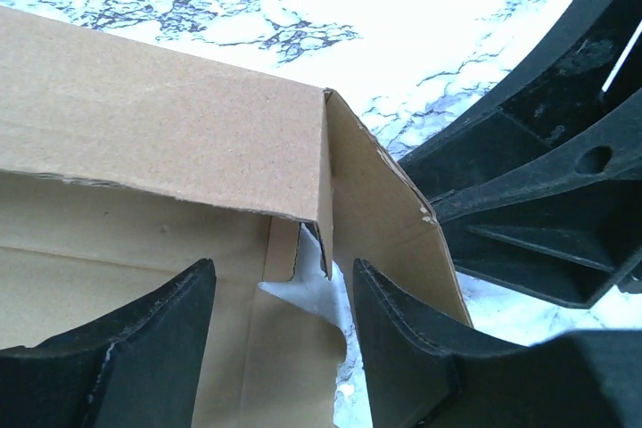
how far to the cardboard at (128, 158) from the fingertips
7 cm
